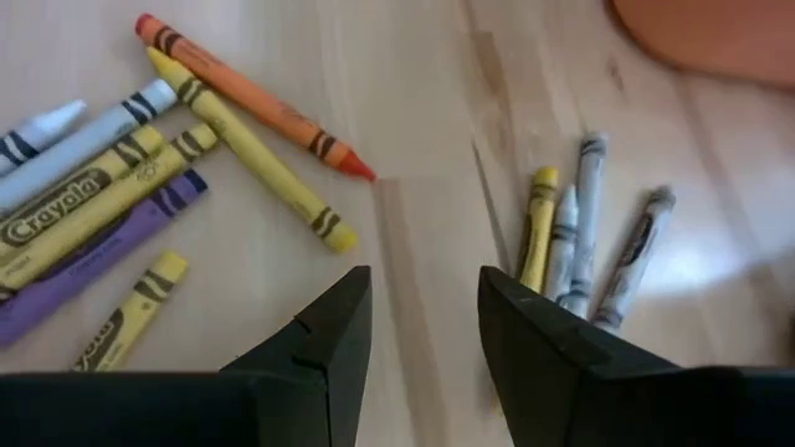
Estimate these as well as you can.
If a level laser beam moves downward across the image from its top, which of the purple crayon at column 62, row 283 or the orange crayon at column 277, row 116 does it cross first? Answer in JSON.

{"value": "the orange crayon"}

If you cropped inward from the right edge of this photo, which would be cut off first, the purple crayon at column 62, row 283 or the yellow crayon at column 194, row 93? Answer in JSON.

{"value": "the yellow crayon"}

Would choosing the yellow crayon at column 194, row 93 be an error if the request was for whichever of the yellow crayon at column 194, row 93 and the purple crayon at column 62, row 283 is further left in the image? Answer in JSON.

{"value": "yes"}

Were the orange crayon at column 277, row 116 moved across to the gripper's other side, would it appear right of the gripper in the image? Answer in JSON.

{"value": "yes"}

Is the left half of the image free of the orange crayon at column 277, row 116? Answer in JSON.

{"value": "no"}

